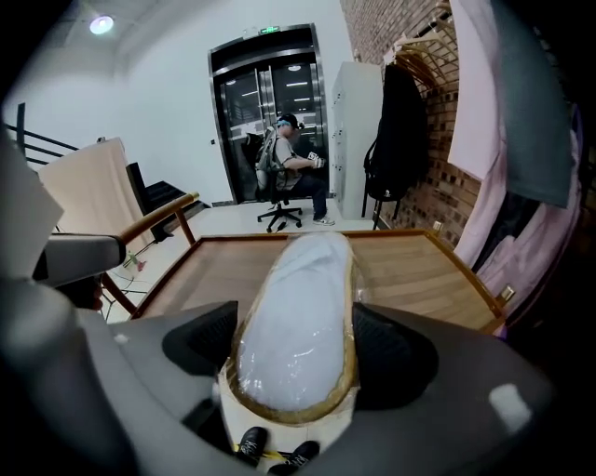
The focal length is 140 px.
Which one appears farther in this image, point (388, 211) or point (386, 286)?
point (388, 211)

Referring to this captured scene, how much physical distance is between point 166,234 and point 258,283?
9.576 ft

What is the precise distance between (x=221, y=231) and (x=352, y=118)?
2.22 m

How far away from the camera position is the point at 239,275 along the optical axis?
0.26 meters

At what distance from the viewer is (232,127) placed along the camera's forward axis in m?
2.15

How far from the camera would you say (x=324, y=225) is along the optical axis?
1729 mm

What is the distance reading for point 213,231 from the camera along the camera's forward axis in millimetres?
2014

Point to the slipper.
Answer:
(298, 316)

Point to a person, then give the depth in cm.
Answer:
(289, 158), 127.6 cm

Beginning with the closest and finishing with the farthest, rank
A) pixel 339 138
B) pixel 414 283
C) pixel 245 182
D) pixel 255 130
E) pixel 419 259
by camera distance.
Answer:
1. pixel 414 283
2. pixel 419 259
3. pixel 339 138
4. pixel 255 130
5. pixel 245 182

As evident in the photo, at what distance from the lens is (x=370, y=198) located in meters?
1.56

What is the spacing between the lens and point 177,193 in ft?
9.06

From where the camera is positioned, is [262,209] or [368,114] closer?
[368,114]

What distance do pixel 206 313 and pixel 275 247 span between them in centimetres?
26.1

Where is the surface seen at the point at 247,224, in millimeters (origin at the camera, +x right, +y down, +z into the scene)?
(-727, -166, 2049)

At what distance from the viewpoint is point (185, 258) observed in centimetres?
30.3

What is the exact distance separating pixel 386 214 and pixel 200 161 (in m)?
3.39

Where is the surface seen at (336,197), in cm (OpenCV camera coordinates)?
(64.4, -59.9, 212.6)

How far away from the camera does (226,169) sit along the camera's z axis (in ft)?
8.16
